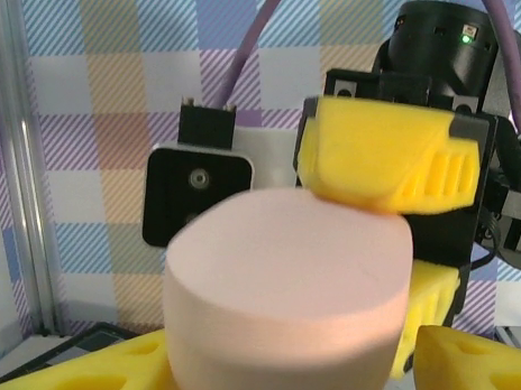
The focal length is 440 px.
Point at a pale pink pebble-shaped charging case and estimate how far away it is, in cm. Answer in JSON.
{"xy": [288, 281], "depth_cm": 6.2}
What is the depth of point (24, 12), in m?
0.652
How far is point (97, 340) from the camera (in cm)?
59.1
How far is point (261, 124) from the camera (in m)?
0.657
